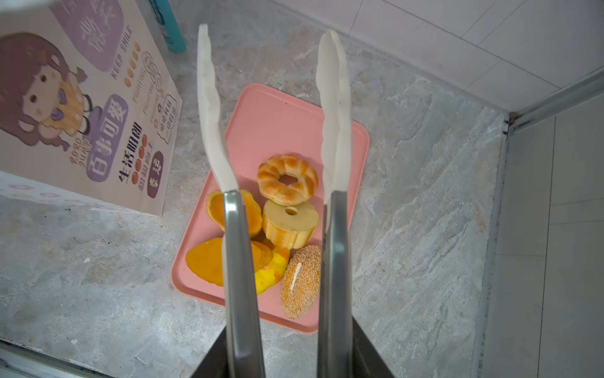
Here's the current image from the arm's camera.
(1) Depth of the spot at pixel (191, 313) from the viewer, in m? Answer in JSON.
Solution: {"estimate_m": 0.345}
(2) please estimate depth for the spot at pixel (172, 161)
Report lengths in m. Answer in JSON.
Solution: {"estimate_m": 0.379}
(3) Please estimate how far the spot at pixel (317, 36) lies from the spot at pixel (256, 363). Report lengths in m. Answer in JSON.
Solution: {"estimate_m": 0.567}
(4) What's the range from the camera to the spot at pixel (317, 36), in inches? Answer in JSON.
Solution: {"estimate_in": 18.5}
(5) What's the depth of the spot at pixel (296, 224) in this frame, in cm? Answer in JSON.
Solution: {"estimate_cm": 31.5}
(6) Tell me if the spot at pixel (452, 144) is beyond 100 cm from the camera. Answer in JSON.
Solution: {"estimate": false}
